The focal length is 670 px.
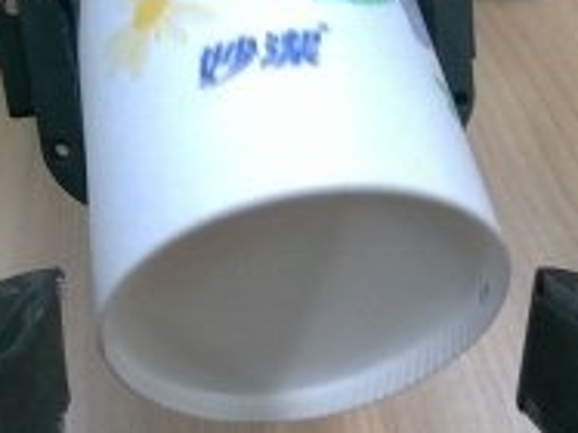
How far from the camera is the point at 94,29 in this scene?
0.101 m

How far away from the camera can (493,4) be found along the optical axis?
0.326 meters

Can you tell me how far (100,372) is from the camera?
0.736 ft

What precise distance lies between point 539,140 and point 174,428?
177mm

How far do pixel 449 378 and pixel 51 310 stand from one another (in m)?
0.156

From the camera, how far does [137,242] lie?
0.080 metres

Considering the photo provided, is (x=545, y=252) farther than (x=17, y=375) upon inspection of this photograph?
Yes

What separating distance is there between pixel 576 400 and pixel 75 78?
0.302ft

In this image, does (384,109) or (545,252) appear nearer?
(384,109)

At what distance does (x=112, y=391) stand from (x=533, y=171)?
0.572 ft

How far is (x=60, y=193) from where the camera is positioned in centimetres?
27.7

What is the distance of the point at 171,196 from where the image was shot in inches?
3.11

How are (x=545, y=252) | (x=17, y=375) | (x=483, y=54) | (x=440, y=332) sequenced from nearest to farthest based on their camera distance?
1. (x=17, y=375)
2. (x=440, y=332)
3. (x=545, y=252)
4. (x=483, y=54)

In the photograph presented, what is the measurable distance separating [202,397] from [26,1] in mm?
73

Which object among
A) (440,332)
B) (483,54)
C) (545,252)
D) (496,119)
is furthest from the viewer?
(483,54)

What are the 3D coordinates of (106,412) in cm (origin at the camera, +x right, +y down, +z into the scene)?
(-6.1, 6.5, 21.5)

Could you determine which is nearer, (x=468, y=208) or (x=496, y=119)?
(x=468, y=208)

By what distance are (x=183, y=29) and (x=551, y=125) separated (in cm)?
22.2

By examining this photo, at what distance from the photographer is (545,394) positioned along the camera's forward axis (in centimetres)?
9.1

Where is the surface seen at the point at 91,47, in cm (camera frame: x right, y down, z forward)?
(-3.0, -2.5, 10.2)

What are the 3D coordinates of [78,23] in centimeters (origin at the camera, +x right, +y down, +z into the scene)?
(-3.5, -3.2, 11.3)

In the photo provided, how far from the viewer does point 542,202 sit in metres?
0.254

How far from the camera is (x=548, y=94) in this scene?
0.945 feet
